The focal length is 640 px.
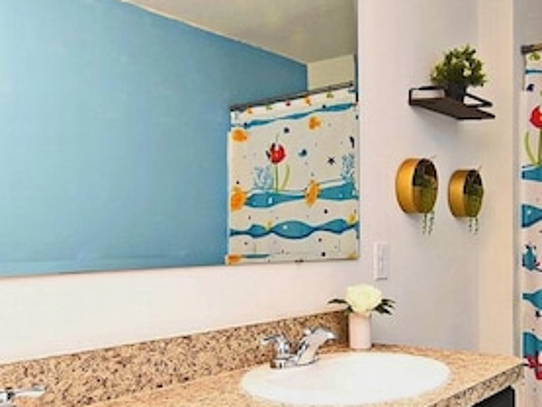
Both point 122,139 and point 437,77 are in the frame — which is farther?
point 437,77

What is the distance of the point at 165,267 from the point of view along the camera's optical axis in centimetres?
136

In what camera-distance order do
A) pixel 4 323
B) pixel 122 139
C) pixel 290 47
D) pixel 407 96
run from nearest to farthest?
pixel 4 323
pixel 122 139
pixel 290 47
pixel 407 96

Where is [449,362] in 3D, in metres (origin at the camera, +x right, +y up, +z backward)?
(0.42, -0.38, -1.47)

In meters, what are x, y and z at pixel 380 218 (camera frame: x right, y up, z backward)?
(0.35, -0.05, -1.98)

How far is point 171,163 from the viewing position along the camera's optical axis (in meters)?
1.41

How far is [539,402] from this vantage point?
2.45 m

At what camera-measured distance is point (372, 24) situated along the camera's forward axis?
78.6 inches

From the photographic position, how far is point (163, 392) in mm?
1254

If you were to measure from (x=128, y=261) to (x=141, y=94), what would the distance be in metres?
0.34

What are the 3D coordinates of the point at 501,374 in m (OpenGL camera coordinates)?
(0.52, -0.38, -1.37)

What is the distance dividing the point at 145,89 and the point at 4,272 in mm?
473

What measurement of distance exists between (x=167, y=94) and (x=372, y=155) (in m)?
0.77

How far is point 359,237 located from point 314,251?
220mm

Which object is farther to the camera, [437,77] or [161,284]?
[437,77]

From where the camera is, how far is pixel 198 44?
4.93 ft

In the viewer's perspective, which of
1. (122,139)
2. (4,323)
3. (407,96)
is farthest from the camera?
(407,96)

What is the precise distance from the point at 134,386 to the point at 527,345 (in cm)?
182

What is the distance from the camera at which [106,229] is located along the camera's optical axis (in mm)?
1273

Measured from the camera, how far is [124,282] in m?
1.28

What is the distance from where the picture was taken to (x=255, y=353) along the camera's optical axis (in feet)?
4.92

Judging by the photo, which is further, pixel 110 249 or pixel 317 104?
pixel 317 104

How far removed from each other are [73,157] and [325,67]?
2.73 feet
